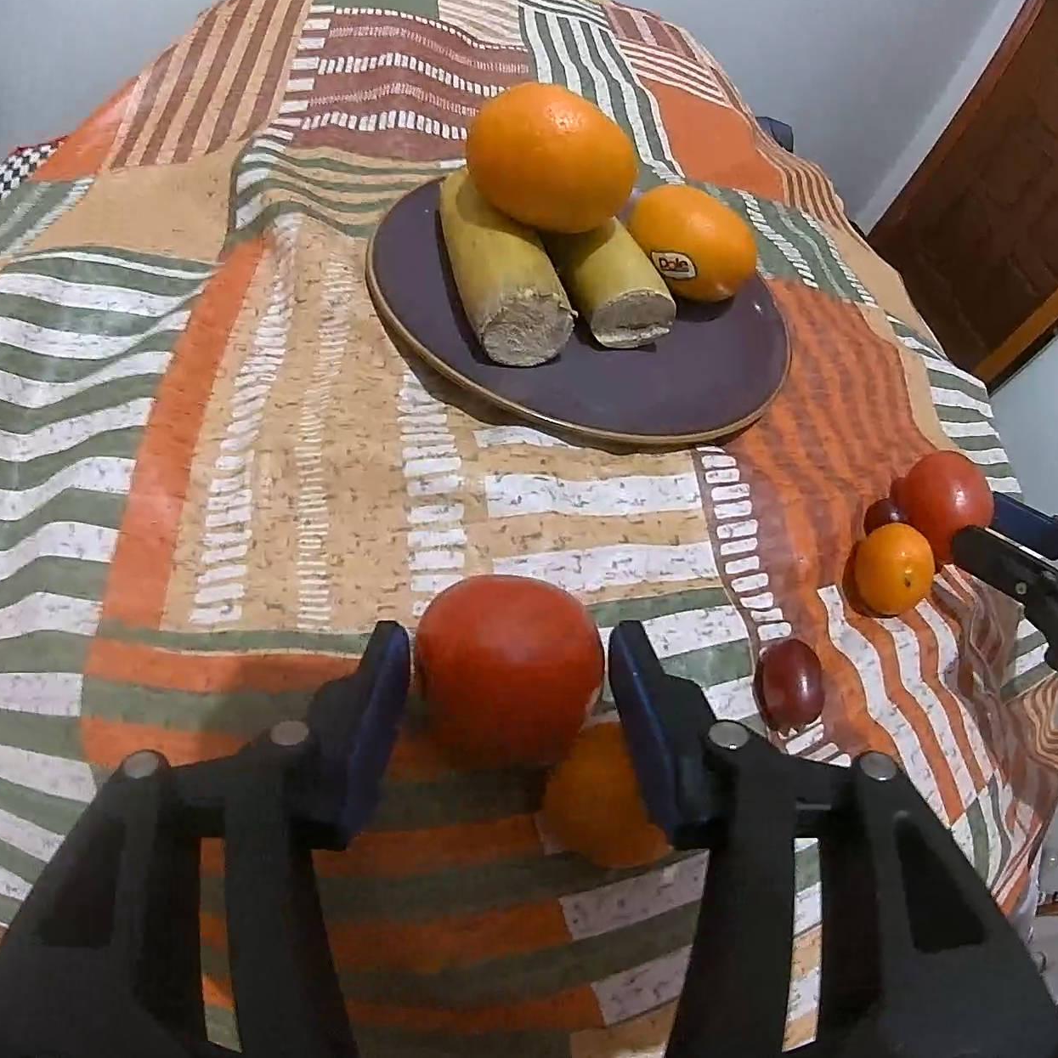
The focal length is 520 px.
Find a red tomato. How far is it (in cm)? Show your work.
Pixel: (508, 653)
Edge pixels: (419, 673), (603, 665)
Apparent size = sqrt((603 - 419)^2 + (673 - 665)^2) = 184 px
True size: about 3.9 cm
Distance from the camera = focal length * true size / apparent size = 520 * 3.9 / 184 = 11.0 cm
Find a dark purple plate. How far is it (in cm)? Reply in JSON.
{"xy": [706, 381], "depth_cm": 20.1}
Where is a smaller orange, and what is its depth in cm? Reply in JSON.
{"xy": [895, 564], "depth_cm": 14.9}
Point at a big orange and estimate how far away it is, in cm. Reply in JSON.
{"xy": [545, 154], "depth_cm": 14.8}
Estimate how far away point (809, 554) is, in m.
0.17
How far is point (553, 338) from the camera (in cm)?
18.3
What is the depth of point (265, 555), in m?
0.14
